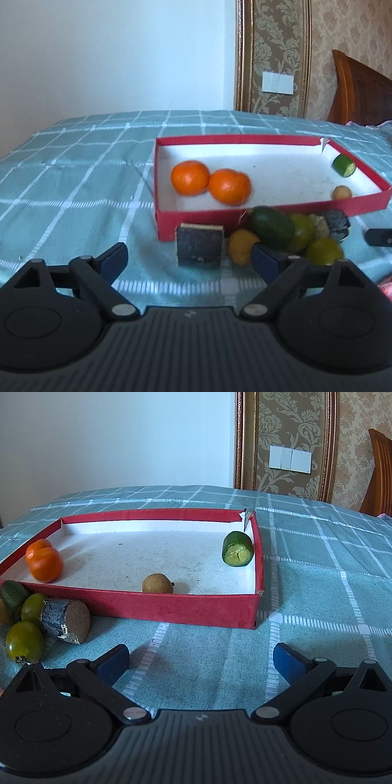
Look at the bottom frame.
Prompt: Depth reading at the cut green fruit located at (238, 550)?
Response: 22.5 centimetres

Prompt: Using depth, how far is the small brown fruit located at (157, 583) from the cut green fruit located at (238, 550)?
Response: 9.2 centimetres

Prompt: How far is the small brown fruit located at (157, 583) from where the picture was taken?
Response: 18.3 centimetres

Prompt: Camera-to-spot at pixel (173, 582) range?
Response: 22.1 centimetres

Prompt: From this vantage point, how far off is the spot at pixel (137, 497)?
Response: 50.8 centimetres

